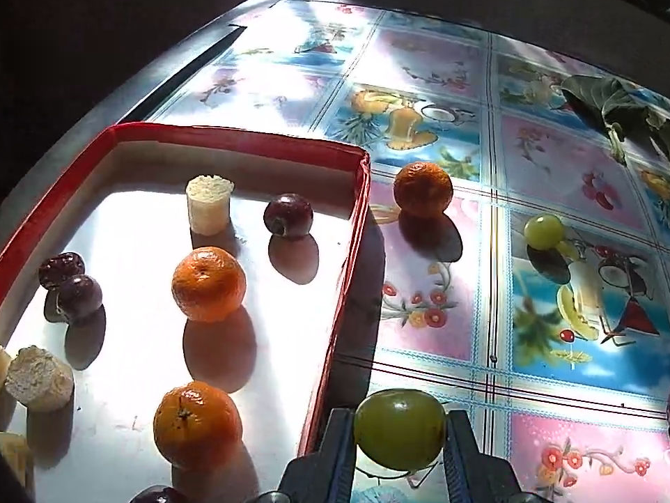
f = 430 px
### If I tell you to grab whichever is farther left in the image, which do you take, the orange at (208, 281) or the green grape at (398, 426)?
the orange

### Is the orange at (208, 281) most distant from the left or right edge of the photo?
right

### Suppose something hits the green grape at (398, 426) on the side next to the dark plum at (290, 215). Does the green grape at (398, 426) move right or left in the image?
right

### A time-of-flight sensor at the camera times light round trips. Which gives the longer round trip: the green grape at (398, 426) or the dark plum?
the dark plum

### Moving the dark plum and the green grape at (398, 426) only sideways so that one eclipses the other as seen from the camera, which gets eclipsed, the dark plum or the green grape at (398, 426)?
the dark plum

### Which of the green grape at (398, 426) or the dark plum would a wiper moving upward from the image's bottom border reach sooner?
the green grape

